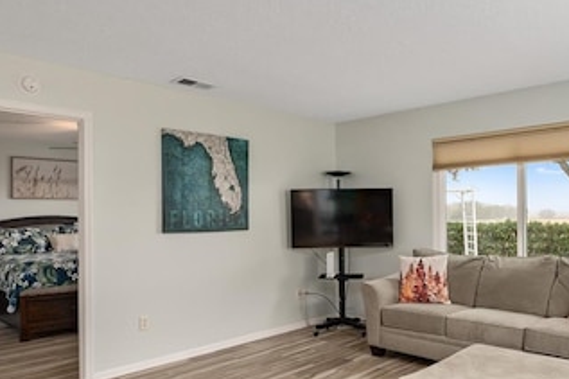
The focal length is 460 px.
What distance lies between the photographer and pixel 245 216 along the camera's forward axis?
4.76 m

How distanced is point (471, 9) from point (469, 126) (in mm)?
2067

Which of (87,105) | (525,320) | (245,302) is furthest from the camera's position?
(245,302)

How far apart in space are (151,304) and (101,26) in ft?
7.27

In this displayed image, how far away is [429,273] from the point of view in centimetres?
407

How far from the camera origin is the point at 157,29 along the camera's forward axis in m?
3.03

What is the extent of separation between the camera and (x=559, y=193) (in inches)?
154

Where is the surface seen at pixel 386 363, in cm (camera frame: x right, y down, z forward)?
(89, 150, 376)

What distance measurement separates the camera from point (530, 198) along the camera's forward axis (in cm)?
409

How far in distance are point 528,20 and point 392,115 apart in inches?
97.8

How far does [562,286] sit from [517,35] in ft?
6.50

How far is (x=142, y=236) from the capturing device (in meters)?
4.09

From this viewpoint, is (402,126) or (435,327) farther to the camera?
(402,126)

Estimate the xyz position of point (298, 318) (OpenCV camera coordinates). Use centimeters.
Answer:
(19, 150, 519)

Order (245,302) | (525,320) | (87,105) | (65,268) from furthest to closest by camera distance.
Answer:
(65,268) > (245,302) > (87,105) > (525,320)

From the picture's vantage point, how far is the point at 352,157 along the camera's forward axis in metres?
5.53

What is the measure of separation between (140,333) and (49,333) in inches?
74.0

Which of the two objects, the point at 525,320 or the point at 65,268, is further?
the point at 65,268

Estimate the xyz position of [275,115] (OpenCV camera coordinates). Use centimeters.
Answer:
(-5, -76, 514)

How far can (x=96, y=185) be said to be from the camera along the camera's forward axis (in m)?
3.87

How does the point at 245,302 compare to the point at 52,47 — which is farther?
the point at 245,302

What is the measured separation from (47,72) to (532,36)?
3.38m

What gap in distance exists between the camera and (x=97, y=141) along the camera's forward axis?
12.8 ft
